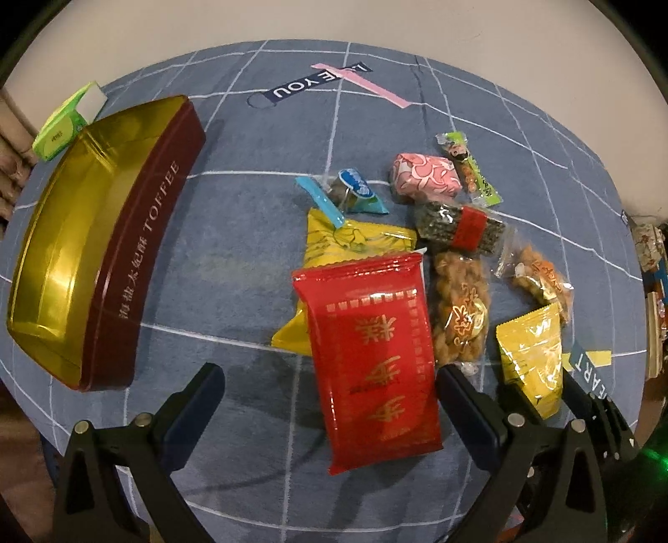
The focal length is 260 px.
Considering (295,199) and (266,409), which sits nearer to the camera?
(266,409)

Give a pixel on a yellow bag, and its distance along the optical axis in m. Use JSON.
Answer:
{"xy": [355, 247], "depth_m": 0.151}

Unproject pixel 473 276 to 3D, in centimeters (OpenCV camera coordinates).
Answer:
(9.3, -0.7, 14.7)

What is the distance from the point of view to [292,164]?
18.1 centimetres

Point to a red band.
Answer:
[459, 226]

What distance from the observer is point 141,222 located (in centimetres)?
13.3

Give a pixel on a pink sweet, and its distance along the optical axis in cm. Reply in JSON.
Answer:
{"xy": [426, 176], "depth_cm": 15.6}

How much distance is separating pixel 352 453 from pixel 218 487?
100 millimetres

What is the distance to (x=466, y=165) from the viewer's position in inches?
7.00

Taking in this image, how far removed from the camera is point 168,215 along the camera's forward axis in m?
0.164

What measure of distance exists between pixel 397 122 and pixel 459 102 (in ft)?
0.394

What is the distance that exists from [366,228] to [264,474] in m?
0.174

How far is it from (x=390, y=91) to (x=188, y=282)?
273 mm

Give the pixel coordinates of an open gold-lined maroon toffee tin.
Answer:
(84, 259)

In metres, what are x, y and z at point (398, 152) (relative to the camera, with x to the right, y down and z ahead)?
(0.058, -0.115, 0.189)

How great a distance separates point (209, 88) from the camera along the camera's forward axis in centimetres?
21.0

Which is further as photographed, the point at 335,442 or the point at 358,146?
the point at 358,146

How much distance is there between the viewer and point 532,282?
0.150 meters

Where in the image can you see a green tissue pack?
[69,121]

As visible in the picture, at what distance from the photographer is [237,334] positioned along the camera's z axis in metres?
0.148

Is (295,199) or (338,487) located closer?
(338,487)

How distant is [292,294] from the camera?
0.156 meters

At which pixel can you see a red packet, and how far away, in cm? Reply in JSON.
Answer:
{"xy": [372, 359], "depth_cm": 10.8}
